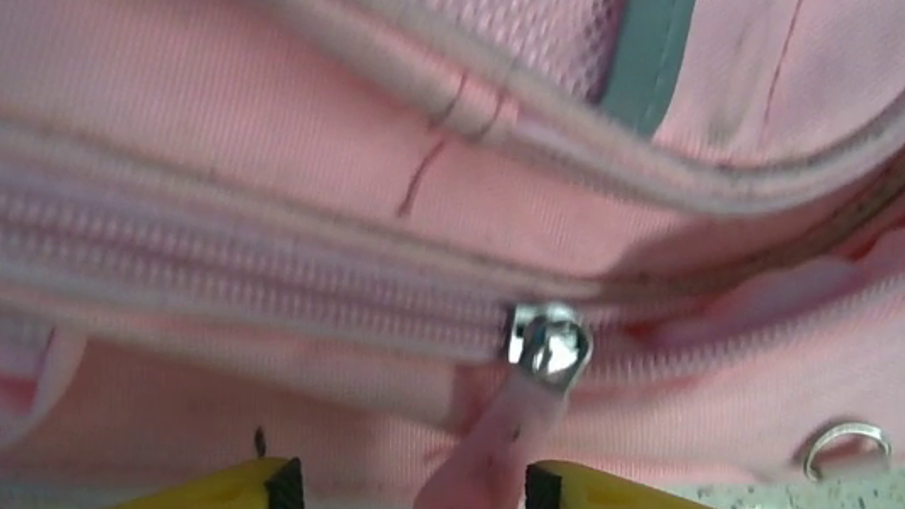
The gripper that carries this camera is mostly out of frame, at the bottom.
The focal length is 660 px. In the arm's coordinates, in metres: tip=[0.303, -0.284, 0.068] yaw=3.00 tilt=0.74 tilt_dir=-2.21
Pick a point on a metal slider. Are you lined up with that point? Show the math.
Metal slider: at (543, 348)
Going straight down, the gripper lands at: (376, 477)
Gap right in the image ≈ 0.016 m
Gap up in the image ≈ 0.021 m
Image right, in the arm's axes = (cos(yaw), sin(yaw)) = (cos(3.00), sin(3.00)) = (-0.990, 0.141)
Image up, in the arm's axes = (-sin(yaw), cos(yaw)) = (-0.141, -0.990)
Move = gap right × image right + gap up × image up = 0.016 × (-0.990, 0.141) + 0.021 × (-0.141, -0.990) = (-0.019, -0.019) m
New position = tip + move = (0.303, -0.284) + (-0.019, -0.019) = (0.284, -0.303) m
Distance to move = √((-0.019)² + (-0.019)²) = 0.027 m
Lined up (within 0.02 m)? 0.027 ≥ 0.02, so no
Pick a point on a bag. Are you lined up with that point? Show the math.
Bag: at (287, 50)
Going straight down, the gripper lands at: (376, 477)
Gap right in the image ≈ -0.024 m
Gap up in the image ≈ 0.054 m
Image right, in the arm's axes = (cos(yaw), sin(yaw)) = (cos(3.00), sin(3.00)) = (-0.990, 0.141)
Image up, in the arm's axes = (-sin(yaw), cos(yaw)) = (-0.141, -0.990)
Move = gap right × image right + gap up × image up = -0.024 × (-0.990, 0.141) + 0.054 × (-0.141, -0.990) = (0.016, -0.057) m
New position = tip + move = (0.303, -0.284) + (0.016, -0.057) = (0.319, -0.341) m
Distance to move = √(0.016² + (-0.057)²) = 0.059 m
Lined up (within 0.02 m)? 0.059 ≥ 0.02, so no
